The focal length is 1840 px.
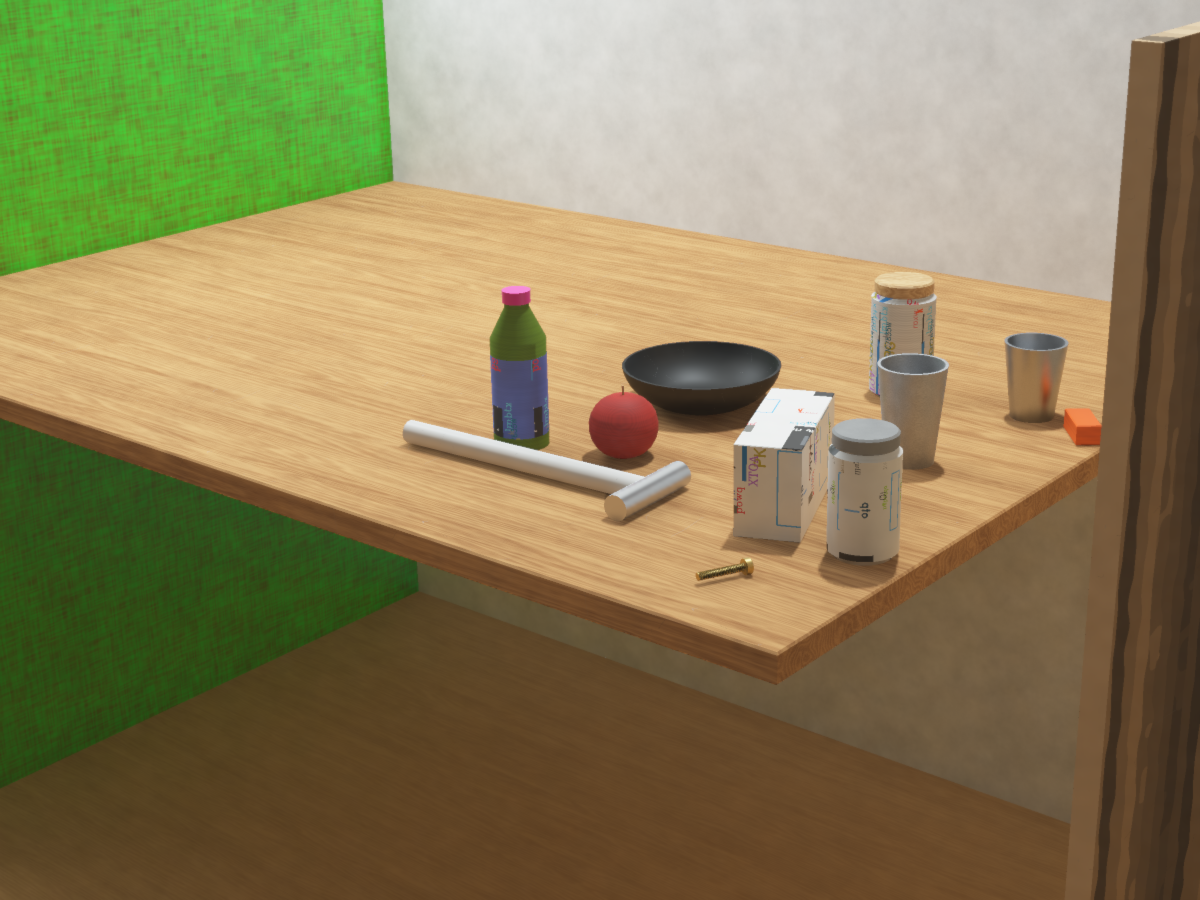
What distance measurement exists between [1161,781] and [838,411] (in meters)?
0.716

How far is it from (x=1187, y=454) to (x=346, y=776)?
6.041 feet

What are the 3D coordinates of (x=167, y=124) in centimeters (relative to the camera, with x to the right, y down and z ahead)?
(-67.2, -50.6, 285.1)

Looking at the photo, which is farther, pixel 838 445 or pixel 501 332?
pixel 501 332

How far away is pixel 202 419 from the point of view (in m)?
2.062

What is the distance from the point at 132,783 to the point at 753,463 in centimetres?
156.1

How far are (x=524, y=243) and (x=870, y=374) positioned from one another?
2.827 feet

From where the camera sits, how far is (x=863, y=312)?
240.7 cm

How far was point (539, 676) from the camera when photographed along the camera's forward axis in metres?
3.184

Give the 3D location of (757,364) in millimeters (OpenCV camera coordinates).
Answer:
(181, -98, 2106)

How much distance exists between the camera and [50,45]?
2.664 m

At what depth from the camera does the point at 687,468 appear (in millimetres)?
1825

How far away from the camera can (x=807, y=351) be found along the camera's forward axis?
7.390 feet

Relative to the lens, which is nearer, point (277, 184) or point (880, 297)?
point (880, 297)

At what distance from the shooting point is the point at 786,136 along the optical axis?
2.687 meters

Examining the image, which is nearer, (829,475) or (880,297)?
(829,475)

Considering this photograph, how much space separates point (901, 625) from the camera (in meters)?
2.804
